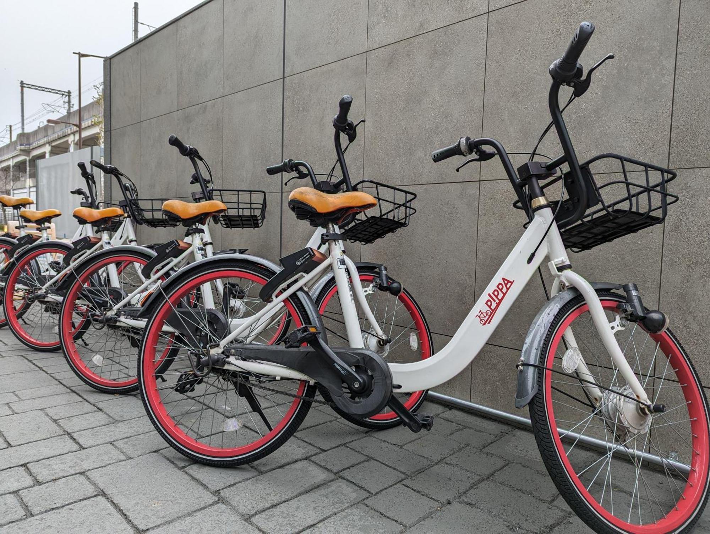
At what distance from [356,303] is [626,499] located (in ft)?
4.34

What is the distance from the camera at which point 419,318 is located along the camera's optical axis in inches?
105

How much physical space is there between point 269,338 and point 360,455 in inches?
26.0

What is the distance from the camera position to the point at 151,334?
223 centimetres

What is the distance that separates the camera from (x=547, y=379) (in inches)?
60.2

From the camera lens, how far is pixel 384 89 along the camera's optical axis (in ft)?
10.2

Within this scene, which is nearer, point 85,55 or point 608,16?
point 608,16

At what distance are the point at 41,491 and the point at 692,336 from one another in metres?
2.61

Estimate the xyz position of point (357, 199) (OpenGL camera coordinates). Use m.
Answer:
(0.01, 0.27, -2.01)

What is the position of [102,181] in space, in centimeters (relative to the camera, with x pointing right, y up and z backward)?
(-397, 134, -775)

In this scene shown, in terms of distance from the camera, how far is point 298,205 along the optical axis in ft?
6.54

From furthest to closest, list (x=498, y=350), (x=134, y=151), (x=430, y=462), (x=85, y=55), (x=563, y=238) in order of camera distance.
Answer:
(x=85, y=55), (x=134, y=151), (x=498, y=350), (x=430, y=462), (x=563, y=238)

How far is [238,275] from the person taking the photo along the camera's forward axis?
215cm

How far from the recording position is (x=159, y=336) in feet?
7.52

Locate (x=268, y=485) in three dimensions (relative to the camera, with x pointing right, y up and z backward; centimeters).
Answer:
(-33, -84, -191)

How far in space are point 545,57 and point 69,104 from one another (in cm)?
4230

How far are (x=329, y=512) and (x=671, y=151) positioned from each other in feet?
6.48

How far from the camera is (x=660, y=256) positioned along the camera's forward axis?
6.92 ft

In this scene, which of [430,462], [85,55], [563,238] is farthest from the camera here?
[85,55]

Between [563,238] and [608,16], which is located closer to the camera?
[563,238]

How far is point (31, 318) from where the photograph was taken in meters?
4.49

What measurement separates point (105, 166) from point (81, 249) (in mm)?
642
